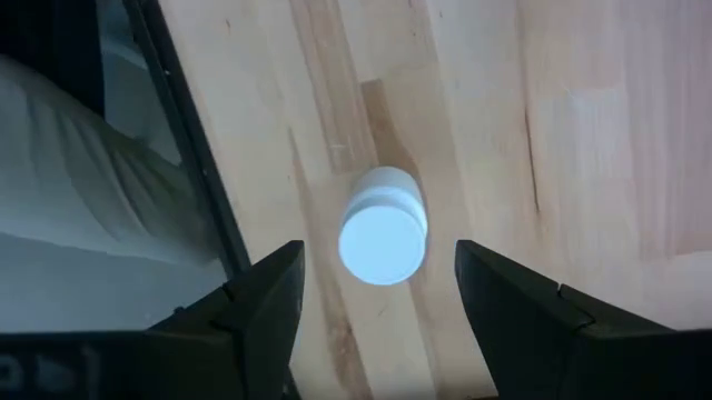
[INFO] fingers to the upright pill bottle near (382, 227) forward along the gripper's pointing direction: 36 mm
